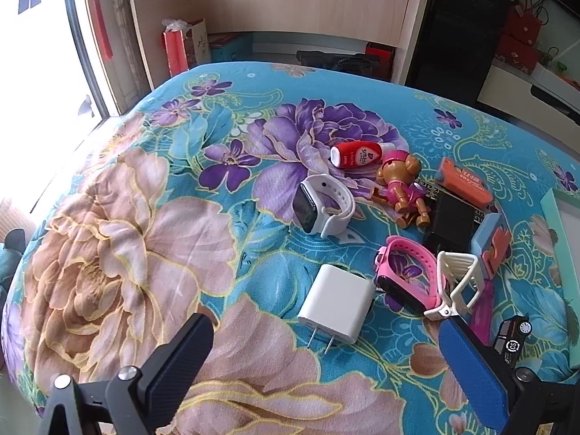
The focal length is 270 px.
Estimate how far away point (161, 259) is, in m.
0.20
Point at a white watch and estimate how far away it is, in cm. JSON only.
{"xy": [310, 210], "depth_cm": 21.3}
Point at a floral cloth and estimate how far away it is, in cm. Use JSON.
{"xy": [172, 222], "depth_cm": 21.8}
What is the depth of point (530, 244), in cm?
24.7
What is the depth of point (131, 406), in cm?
4.8
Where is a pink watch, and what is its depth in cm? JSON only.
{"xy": [401, 290], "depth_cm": 19.0}
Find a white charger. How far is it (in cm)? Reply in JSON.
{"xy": [339, 296], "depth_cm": 17.5}
